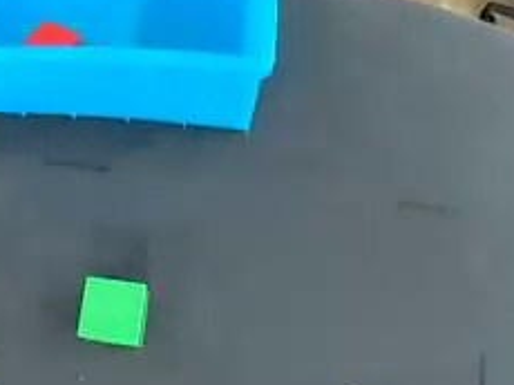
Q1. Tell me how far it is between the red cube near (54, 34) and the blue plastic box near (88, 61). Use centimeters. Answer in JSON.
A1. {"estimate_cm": 6.7}

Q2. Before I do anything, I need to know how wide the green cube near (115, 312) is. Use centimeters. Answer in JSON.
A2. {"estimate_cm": 3.2}

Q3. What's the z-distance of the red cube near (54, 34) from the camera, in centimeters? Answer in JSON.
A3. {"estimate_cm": 25.8}

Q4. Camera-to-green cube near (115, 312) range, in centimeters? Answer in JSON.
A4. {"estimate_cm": 21.7}

